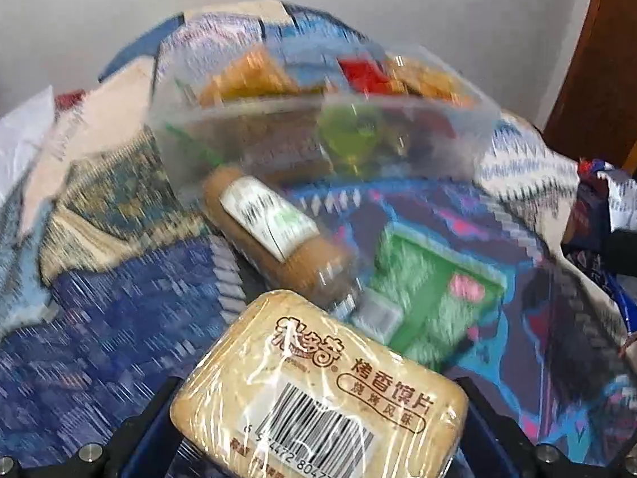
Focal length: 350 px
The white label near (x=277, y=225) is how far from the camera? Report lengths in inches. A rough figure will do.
7 inches
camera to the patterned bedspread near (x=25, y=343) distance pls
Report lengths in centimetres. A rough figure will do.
16 centimetres
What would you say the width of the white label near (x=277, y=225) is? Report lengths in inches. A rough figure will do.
1 inch
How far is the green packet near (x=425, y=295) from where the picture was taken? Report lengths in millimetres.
137 millimetres
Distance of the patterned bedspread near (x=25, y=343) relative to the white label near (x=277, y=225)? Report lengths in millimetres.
178 millimetres
